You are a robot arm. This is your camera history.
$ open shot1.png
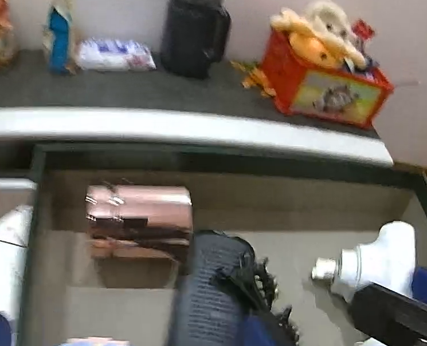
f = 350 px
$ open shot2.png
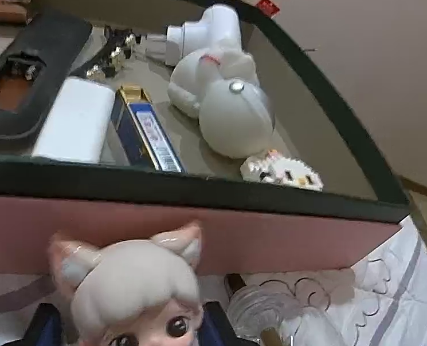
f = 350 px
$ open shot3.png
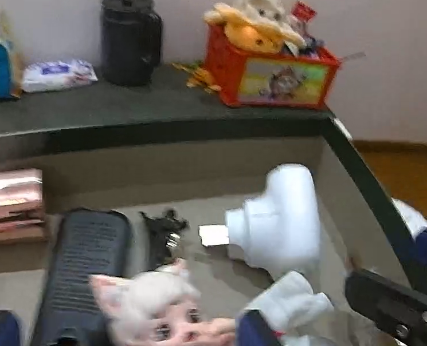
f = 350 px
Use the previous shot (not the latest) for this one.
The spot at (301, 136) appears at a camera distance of 25.7 centimetres.
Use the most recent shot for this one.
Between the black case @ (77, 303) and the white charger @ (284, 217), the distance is 11.5 centimetres.
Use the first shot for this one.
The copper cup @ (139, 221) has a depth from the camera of 17.4 centimetres.
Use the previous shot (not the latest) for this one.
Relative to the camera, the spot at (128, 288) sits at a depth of 8.7 centimetres.
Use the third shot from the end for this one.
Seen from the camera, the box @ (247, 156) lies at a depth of 20.9 centimetres.
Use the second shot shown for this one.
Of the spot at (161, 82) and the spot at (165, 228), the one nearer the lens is the spot at (165, 228).
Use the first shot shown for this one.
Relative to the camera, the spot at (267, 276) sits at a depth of 20.3 centimetres.
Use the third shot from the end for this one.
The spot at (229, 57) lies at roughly 103.6 centimetres from the camera.
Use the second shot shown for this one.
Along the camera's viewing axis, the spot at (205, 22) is 24.1 centimetres out.
